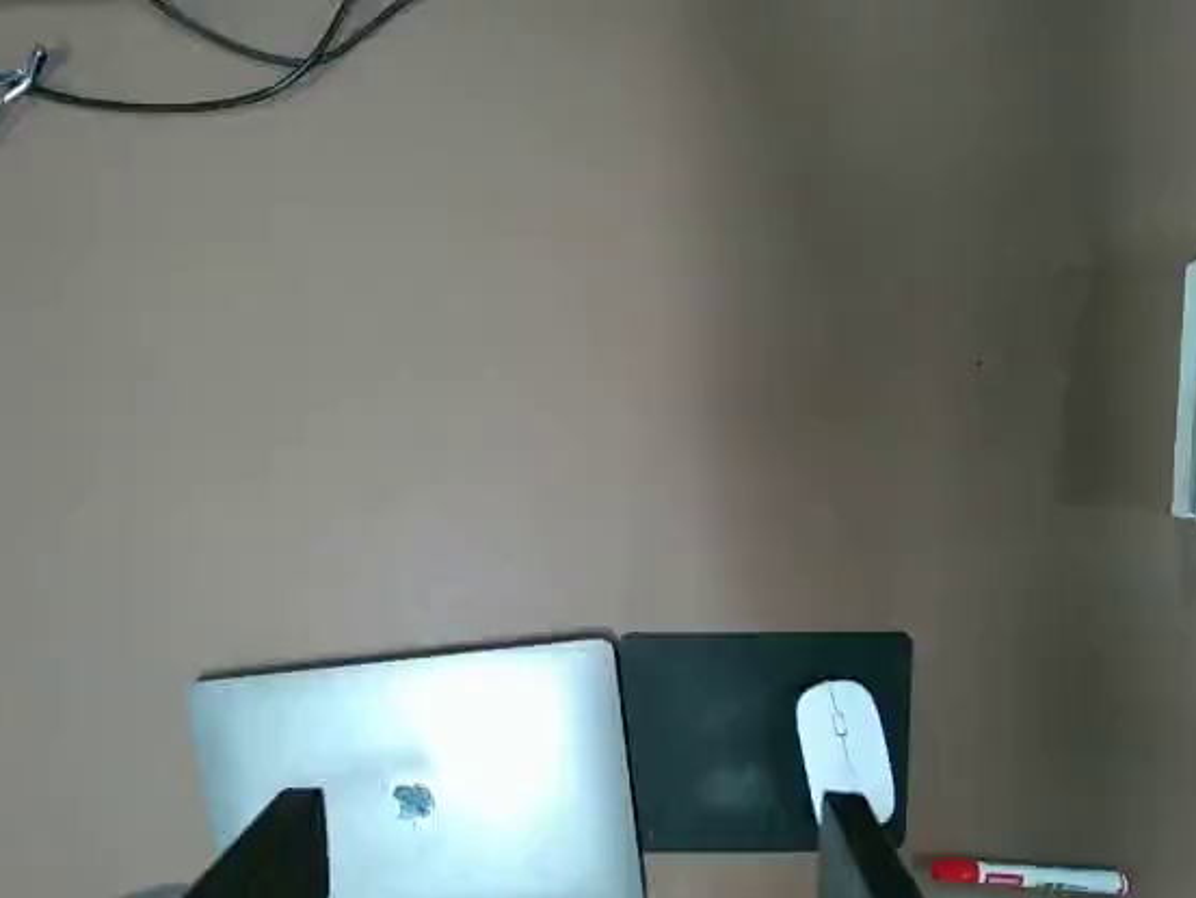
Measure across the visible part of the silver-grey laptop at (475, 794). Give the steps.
True span ≈ 30.3 cm
Edges: (213, 822), (628, 778)
Span in the image = sqrt((628 - 213)^2 + (822 - 778)^2) = 417 px
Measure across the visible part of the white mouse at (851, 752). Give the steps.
True span ≈ 5.5 cm
Edges: (805, 761), (884, 746)
Span in the image = sqrt((884 - 805)^2 + (761 - 746)^2) = 80 px
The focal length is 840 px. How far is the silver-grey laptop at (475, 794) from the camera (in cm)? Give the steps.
Depth = focal length * true span / span in the image = 840 * 30.3 / 417 = 61.0 cm
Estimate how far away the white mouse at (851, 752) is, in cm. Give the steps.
Depth = focal length * true span / span in the image = 840 * 5.5 / 80 = 57.8 cm
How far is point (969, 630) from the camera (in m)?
0.589
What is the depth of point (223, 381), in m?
0.572
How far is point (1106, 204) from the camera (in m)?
0.555
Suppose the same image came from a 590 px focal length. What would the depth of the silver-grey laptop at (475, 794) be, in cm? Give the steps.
Depth = focal length * true span / span in the image = 590 * 30.3 / 417 = 42.9 cm
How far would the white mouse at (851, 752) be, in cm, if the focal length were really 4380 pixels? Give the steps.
Depth = focal length * true span / span in the image = 4380 * 5.5 / 80 = 301.1 cm
